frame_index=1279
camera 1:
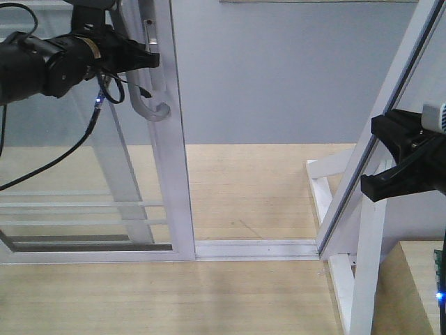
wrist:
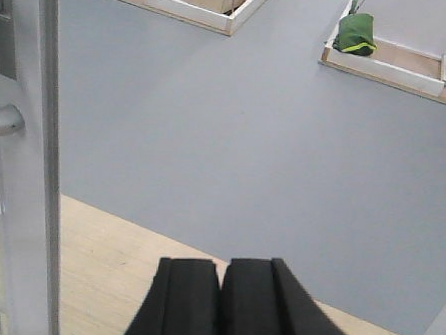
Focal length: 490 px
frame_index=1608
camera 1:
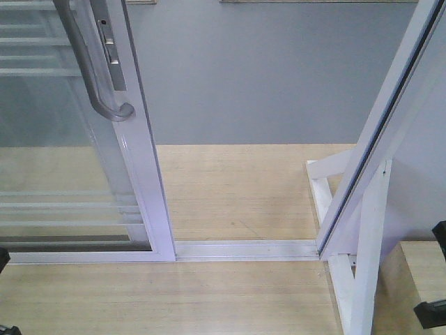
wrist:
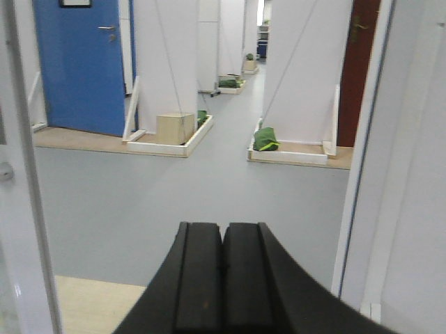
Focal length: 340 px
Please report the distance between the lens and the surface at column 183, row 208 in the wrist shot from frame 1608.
The camera is 2.04m from the surface at column 183, row 208 in the wrist shot from frame 1608.
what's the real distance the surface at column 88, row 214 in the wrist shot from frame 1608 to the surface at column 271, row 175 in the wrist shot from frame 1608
1.28m or so.
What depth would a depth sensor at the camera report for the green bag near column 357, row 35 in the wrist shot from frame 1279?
That's 2.61m.
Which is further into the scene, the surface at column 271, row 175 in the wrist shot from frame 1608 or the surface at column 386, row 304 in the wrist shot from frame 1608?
The surface at column 271, row 175 in the wrist shot from frame 1608 lies farther out.
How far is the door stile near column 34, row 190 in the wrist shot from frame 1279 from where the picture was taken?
Looks like 0.61m.
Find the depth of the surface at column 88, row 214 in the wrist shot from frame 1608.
1.98m.
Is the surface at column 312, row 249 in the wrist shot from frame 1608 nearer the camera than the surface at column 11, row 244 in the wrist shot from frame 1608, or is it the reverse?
The surface at column 11, row 244 in the wrist shot from frame 1608 is nearer.
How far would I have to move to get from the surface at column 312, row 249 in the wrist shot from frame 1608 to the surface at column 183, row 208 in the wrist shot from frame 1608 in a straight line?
0.77m
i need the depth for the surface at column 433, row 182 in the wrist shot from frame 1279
I'd estimate 2.00m.
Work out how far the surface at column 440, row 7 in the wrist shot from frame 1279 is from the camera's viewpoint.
The camera is 2.87m from the surface at column 440, row 7 in the wrist shot from frame 1279.
